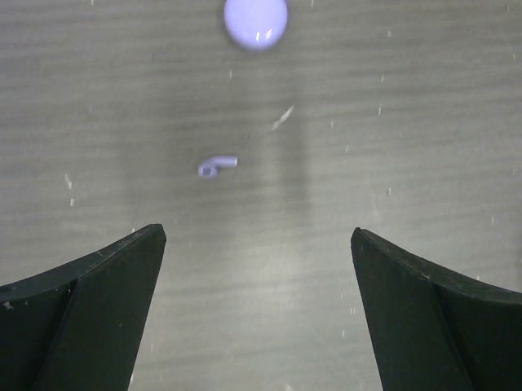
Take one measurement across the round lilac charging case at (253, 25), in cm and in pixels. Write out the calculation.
Real size ≈ 4.7 cm
Opposite edges: (224, 25), (286, 25)
Apparent size = 286 - 224 = 62 px
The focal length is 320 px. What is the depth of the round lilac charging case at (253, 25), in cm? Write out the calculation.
Distance = focal length * real size / apparent size = 320 * 4.7 / 62 = 24.3 cm
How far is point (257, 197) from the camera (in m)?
0.273
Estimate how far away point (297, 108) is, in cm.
26.6
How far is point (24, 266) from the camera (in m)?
0.268
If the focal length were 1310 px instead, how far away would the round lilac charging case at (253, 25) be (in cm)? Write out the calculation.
Distance = focal length * real size / apparent size = 1310 * 4.7 / 62 = 99.3 cm
